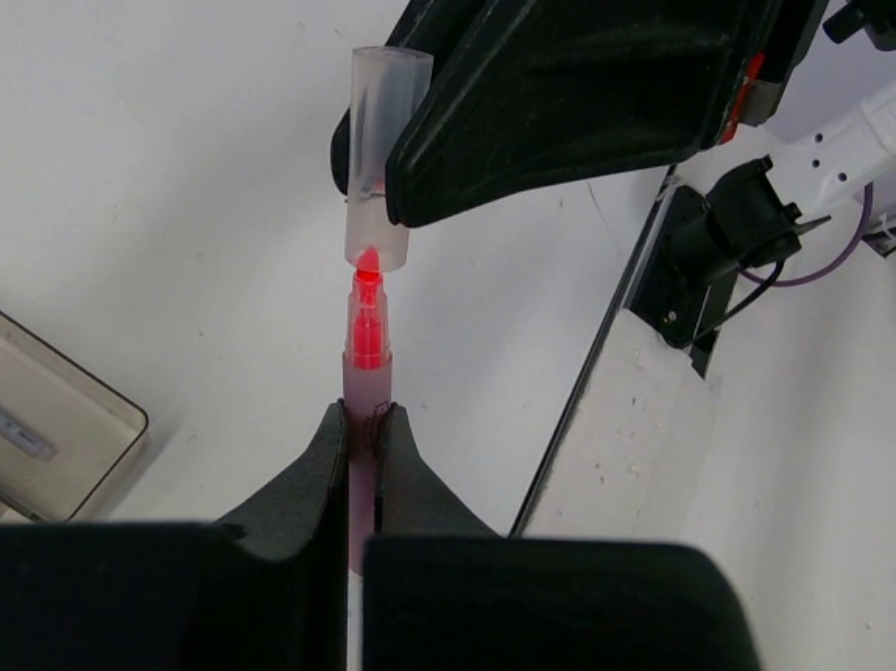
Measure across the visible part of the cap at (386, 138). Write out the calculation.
Actual size ≈ 3.7 cm
Endpoints: (380, 259), (392, 47)
Size in the image = √((392 − 380)² + (259 − 47)²) = 212 px
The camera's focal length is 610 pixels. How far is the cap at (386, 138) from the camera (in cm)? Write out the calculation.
Distance = focal length × actual size ÷ size in the image = 610 × 3.7 ÷ 212 = 10.6 cm
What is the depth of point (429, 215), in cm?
11.1
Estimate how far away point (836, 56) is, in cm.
68.9
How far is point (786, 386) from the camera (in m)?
0.659
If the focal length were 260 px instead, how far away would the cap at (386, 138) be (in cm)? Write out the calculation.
Distance = focal length × actual size ÷ size in the image = 260 × 3.7 ÷ 212 = 4.5 cm
